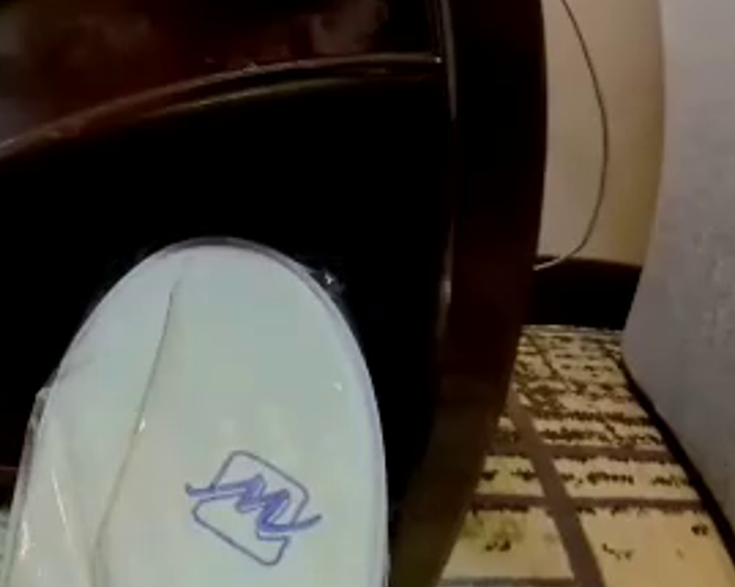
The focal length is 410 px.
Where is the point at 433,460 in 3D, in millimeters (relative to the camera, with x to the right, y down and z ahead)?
(34, 73, 192)

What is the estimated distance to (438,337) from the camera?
17.3 cm

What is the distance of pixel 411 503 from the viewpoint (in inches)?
7.92

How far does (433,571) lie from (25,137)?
30.3 centimetres

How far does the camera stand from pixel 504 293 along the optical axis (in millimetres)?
167

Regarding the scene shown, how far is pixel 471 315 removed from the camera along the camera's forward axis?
0.17m

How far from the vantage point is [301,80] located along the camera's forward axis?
14.4 centimetres

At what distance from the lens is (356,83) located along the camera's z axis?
0.479ft

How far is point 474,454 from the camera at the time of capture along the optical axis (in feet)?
0.63

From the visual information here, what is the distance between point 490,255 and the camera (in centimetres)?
16.2

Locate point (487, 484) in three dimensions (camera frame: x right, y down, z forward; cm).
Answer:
(12.3, 16.7, 38.8)

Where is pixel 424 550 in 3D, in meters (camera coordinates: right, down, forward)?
(0.042, 0.136, 0.214)

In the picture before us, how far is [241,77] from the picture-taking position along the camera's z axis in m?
0.14
